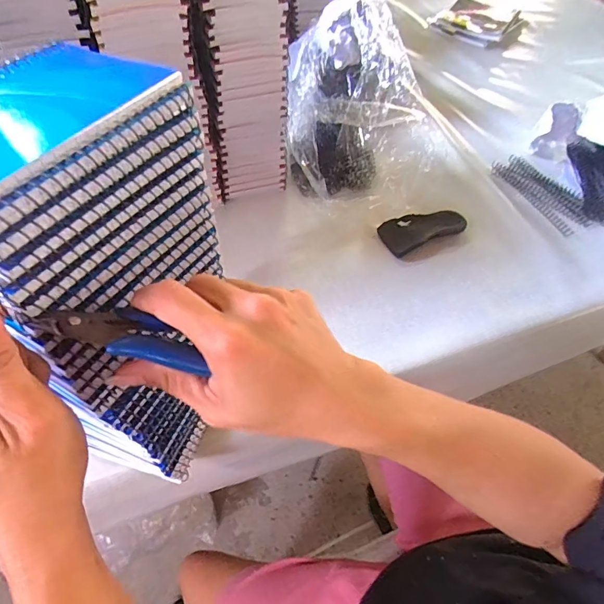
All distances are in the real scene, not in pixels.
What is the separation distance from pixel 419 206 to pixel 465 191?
8.0 cm

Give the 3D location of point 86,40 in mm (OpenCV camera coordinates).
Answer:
(-208, -253, 401)

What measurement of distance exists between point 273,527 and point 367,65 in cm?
104.7

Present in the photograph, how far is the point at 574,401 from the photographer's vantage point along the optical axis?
4.186 ft

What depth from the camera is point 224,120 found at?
50.7 cm

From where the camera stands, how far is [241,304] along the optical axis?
20.4 centimetres

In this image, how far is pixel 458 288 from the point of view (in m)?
0.509

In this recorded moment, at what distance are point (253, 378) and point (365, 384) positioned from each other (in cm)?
6.5

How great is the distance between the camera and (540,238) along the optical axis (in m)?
0.562

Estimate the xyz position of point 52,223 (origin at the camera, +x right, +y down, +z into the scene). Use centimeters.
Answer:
(-10.6, -3.3, 17.6)

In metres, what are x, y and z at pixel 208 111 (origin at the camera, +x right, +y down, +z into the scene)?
(-0.109, -0.222, 0.483)

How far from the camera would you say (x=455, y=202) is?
59.3 cm

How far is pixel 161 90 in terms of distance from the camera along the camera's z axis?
0.215 m

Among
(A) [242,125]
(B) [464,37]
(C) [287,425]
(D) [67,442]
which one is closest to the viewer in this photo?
(D) [67,442]

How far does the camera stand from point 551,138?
0.693 m

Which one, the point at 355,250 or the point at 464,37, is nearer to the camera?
the point at 355,250

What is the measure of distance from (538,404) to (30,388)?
4.497 feet

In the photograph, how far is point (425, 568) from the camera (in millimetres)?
379

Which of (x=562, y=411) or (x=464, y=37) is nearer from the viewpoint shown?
(x=464, y=37)

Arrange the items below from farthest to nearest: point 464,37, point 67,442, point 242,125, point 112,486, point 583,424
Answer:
point 583,424 > point 464,37 > point 242,125 > point 112,486 > point 67,442

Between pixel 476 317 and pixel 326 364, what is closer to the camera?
pixel 326 364

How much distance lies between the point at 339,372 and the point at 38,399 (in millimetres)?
139

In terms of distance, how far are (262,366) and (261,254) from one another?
35.7 centimetres
